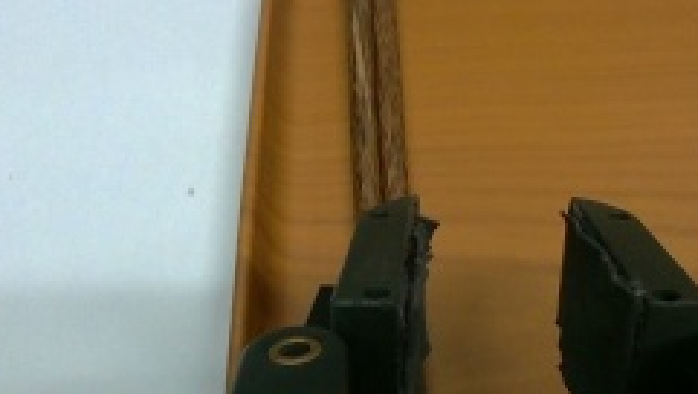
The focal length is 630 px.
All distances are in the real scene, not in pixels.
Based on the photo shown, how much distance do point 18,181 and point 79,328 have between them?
4.7 cm

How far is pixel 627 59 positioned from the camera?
18.2 centimetres

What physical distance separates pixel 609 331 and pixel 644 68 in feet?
0.42

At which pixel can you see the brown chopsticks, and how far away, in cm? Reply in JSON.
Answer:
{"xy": [372, 70], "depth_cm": 17.9}

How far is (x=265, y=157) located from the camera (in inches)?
6.16

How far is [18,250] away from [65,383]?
0.04 meters

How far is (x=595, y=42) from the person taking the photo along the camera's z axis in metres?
0.19

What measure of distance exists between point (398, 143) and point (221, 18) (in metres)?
0.07

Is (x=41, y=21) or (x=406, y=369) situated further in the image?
(x=41, y=21)

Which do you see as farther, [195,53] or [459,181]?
[195,53]

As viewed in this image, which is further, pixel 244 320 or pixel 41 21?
pixel 41 21

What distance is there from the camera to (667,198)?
0.501ft

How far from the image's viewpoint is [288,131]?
168mm

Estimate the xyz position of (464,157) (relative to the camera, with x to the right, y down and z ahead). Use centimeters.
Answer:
(3.0, -1.0, 16.3)

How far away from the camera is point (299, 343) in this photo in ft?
0.24

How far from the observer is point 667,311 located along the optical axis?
6.9 centimetres

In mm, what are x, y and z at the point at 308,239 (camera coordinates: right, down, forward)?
(-9, 10, 151)

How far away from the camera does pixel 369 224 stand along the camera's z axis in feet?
0.31
